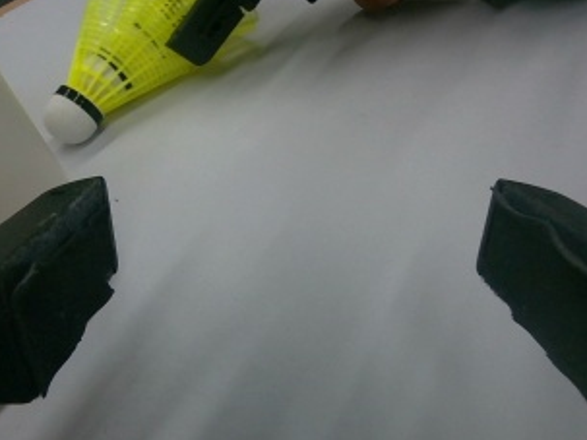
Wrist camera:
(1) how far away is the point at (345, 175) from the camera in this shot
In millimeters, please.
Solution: 179 millimeters
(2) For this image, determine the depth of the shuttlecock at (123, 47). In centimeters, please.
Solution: 22.0 centimeters
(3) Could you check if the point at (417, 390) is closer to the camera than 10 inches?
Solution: yes
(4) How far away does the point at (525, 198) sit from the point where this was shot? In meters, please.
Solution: 0.083 meters
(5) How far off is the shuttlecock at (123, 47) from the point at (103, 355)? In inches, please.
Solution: 6.5 inches
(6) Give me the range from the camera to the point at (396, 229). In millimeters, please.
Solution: 157 millimeters
